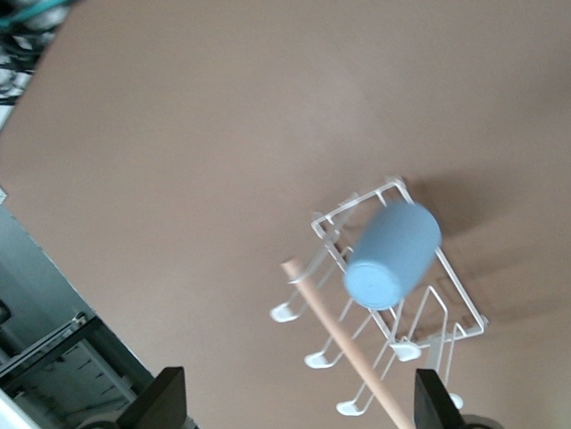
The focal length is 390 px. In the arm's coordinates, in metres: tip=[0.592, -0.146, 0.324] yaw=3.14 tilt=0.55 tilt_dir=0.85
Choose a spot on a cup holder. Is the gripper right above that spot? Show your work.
Cup holder: at (396, 316)
Where the gripper would land: (425, 167)
Gap right in the picture ≈ -0.017 m
Gap up in the picture ≈ -0.211 m
Picture right, in the arm's axes = (cos(yaw), sin(yaw)) = (cos(3.14), sin(3.14)) = (-1.000, 0.002)
Picture up, in the arm's axes = (-sin(yaw), cos(yaw)) = (-0.002, -1.000)
Move = gap right · picture right + gap up · picture up = -0.017 · (-1.000, 0.002) + (-0.211) · (-0.002, -1.000) = (0.017, 0.211) m
Goal = tip + move = (0.592, -0.146) + (0.017, 0.211) = (0.609, 0.065) m
Length of the move = √(0.017² + 0.211²) = 0.212 m
Lined up (within 0.02 m)? 0.212 ≥ 0.02, so no
